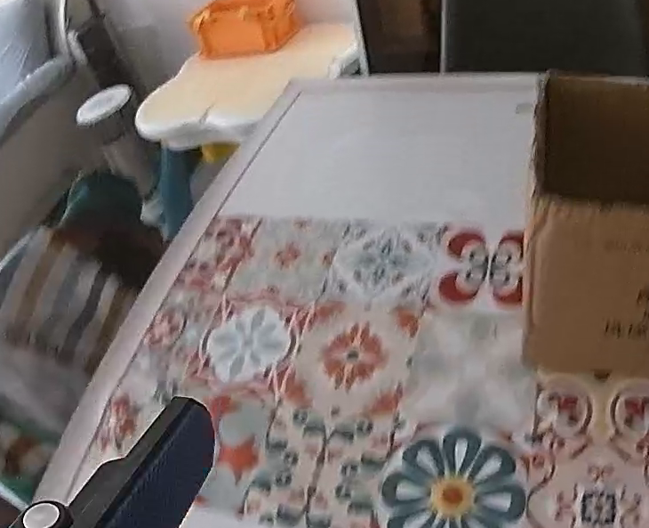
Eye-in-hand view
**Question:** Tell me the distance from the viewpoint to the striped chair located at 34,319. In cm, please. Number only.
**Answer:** 50.3

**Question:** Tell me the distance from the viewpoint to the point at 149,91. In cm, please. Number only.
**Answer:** 204.9

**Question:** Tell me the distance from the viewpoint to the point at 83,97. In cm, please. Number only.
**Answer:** 190.0

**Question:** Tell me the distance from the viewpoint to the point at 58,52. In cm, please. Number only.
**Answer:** 182.4

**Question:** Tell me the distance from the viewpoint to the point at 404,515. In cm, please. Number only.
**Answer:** 31.3

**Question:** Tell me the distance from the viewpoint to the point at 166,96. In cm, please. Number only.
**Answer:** 147.4

